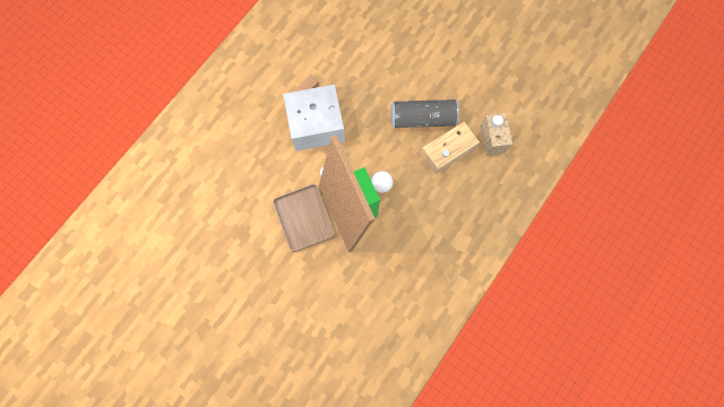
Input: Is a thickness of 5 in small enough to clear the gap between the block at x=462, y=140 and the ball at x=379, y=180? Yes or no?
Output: No
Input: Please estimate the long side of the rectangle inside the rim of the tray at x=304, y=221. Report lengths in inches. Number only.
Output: 4
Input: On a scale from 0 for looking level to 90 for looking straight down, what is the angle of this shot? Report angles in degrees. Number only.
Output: 77
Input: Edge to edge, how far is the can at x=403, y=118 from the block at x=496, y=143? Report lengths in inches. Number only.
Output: 2
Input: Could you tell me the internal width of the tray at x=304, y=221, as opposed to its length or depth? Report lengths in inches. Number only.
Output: 3
